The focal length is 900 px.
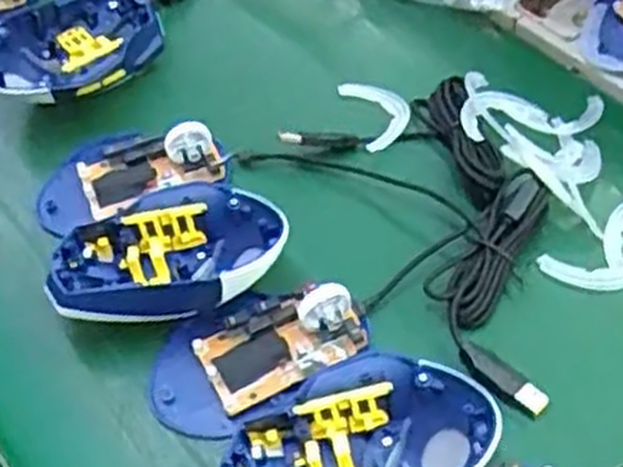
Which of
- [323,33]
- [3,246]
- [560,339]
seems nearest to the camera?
[560,339]

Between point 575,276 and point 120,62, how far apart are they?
0.307 metres

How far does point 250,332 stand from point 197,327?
1.12 inches

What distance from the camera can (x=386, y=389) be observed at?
0.402 m

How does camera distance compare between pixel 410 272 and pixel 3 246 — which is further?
pixel 3 246

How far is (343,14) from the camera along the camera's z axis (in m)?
0.638

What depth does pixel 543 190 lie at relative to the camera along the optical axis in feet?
1.563

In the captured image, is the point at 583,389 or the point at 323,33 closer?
the point at 583,389

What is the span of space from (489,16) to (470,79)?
0.202 ft

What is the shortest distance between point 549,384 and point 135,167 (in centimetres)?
26.1

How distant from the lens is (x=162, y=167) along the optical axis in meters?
0.523

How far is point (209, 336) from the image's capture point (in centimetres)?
45.5

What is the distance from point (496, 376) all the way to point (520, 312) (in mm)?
45

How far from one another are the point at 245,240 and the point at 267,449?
0.119m

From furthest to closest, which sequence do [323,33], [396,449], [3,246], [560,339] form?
1. [323,33]
2. [3,246]
3. [560,339]
4. [396,449]

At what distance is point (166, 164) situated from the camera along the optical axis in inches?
20.69

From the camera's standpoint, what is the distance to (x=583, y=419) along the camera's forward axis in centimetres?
43.1

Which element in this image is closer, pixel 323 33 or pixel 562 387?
pixel 562 387

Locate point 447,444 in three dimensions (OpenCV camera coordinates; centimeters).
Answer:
(6.1, 9.5, 40.5)

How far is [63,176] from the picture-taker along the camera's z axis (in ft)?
1.734

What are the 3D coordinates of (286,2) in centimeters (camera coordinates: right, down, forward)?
(-1.8, -16.6, 64.3)

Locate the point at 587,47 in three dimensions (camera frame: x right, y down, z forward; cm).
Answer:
(17.6, -11.8, 56.6)

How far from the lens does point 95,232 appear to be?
475 millimetres
